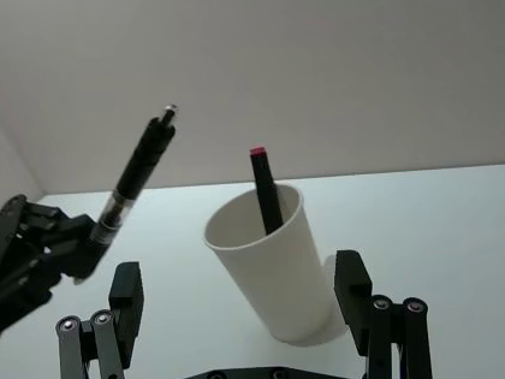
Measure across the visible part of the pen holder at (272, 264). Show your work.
Physical size ~ 14.3 cm
Edge pixels: (241, 194), (318, 343)
Size in the image = sqrt((318 - 241)**2 + (343 - 194)**2) = 168 px
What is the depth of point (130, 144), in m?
0.811
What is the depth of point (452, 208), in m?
0.474
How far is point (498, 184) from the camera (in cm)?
47.5
